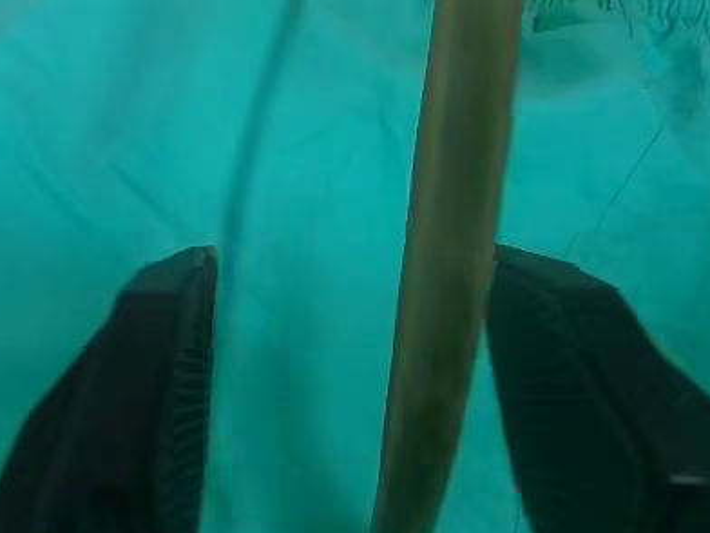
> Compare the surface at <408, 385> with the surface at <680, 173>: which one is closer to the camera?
the surface at <408, 385>
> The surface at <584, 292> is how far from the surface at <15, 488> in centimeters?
approximately 6.0 centimeters
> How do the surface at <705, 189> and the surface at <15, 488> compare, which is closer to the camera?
the surface at <15, 488>
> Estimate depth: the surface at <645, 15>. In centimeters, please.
approximately 22.5 centimeters
